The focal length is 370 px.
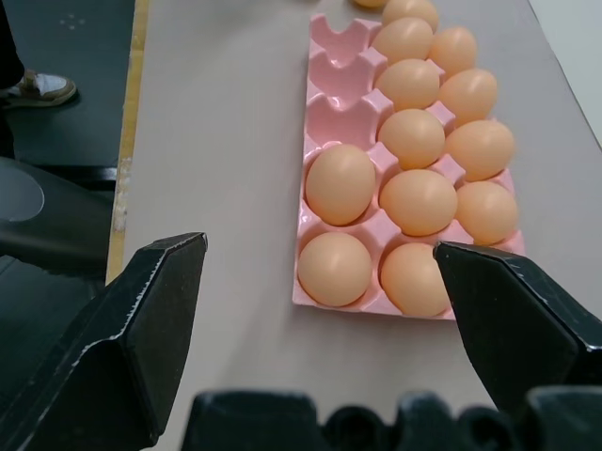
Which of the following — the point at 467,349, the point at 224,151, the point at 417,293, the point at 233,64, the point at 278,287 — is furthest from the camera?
the point at 233,64

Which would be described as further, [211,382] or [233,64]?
[233,64]

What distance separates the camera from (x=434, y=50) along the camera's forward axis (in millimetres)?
282

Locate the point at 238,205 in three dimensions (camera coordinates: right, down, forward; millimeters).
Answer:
(-38, -12, 238)

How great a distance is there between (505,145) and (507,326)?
200mm

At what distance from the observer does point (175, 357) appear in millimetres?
77

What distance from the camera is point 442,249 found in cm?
9.7

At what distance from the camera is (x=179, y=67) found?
0.28 m

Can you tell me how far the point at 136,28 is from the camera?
295 millimetres

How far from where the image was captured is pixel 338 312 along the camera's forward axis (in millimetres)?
218

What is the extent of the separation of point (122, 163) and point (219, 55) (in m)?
0.12

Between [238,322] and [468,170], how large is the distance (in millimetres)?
173

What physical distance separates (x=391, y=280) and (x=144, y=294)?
0.15 meters

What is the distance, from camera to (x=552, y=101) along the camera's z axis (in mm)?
334

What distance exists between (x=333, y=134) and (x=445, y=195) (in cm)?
8.8

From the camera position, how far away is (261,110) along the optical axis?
27.6cm

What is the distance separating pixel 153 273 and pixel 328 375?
157 millimetres

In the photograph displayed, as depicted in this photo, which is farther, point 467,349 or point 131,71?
point 131,71

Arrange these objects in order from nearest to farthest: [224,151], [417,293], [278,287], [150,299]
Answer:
[150,299]
[417,293]
[278,287]
[224,151]

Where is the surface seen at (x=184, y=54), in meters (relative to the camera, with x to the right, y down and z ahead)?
(-0.088, -0.134, 0.289)

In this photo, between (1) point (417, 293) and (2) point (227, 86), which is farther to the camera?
(2) point (227, 86)

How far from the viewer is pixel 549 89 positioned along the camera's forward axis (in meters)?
0.34

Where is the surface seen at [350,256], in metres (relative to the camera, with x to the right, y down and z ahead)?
(0.027, 0.016, 0.188)
